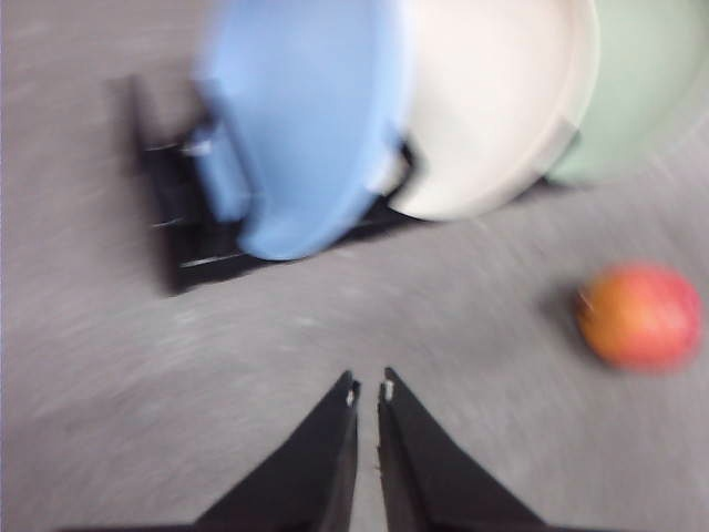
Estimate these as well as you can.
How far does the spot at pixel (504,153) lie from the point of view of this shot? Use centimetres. 35.7cm
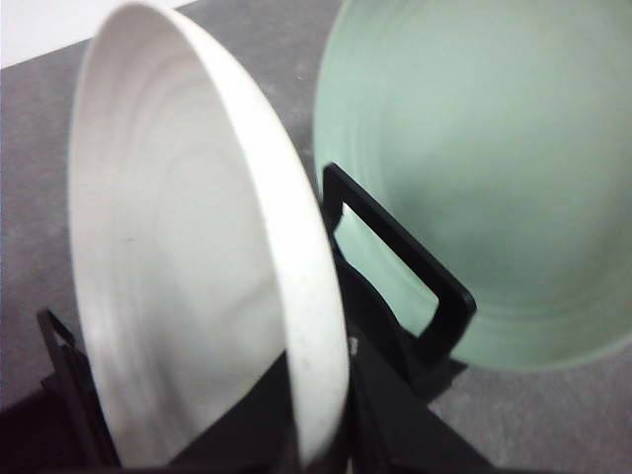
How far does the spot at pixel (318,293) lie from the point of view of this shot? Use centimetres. 8.3cm
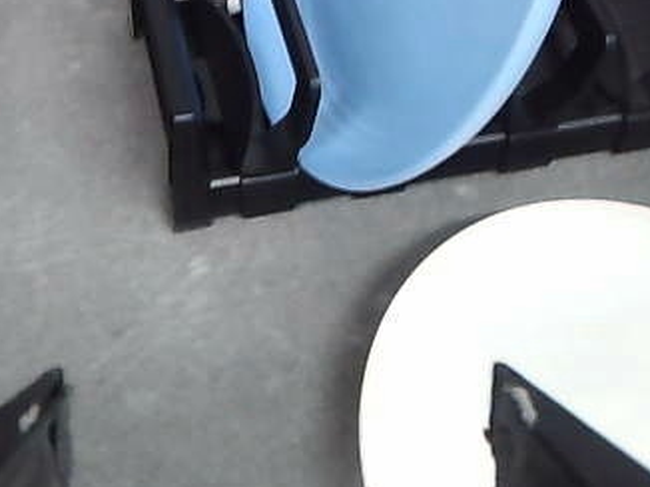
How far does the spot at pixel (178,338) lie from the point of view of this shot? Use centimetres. 35.7cm
